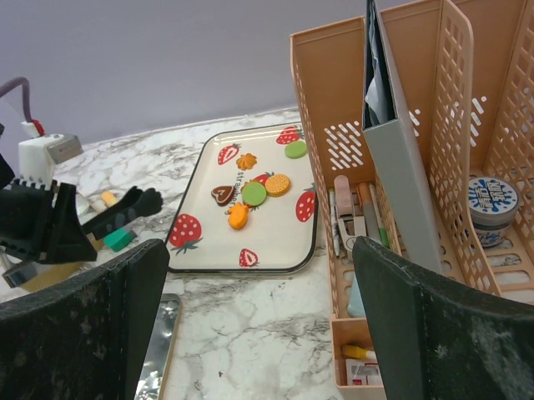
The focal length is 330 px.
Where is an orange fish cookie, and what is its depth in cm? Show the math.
Location: (279, 183)
Endpoints: (267, 190), (288, 179)
Apparent size = sqrt((288 - 267)**2 + (190 - 179)**2) = 24 px
True size ~ 4.4 cm
Depth = focal length * true size / apparent size = 330 * 4.4 / 24 = 60.5 cm
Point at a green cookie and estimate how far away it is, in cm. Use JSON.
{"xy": [254, 193], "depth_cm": 59.3}
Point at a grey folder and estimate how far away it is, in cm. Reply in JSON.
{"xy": [388, 129], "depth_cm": 17.6}
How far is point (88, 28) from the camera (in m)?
0.694
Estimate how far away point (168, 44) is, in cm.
69.9
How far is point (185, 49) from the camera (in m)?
0.702
